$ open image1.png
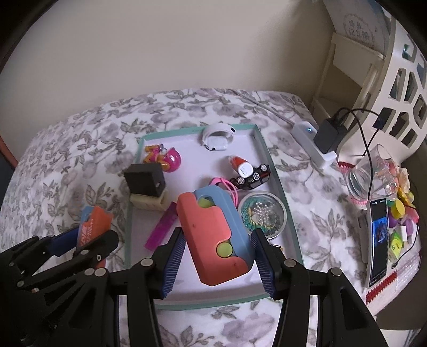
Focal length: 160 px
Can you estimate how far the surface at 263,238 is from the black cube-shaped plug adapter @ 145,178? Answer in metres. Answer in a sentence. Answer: The straight-line distance between the black cube-shaped plug adapter @ 145,178 and the surface at 263,238 is 0.165 m.
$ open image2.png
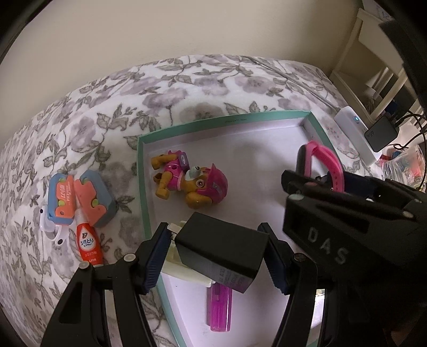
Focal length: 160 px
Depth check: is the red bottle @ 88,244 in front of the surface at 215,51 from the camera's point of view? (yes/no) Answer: yes
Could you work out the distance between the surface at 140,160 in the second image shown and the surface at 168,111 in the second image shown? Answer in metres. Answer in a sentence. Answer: The Euclidean distance from the surface at 140,160 in the second image shown to the surface at 168,111 in the second image shown measures 0.098 m.
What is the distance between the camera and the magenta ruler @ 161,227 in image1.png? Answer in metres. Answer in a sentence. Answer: The magenta ruler @ 161,227 in image1.png is at a depth of 0.220 m.
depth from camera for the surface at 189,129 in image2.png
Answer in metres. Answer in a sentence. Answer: The picture puts the surface at 189,129 in image2.png at a depth of 0.177 m.
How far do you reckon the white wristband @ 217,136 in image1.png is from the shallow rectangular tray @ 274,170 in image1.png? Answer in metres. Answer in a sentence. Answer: The white wristband @ 217,136 in image1.png and the shallow rectangular tray @ 274,170 in image1.png are 0.129 m apart.
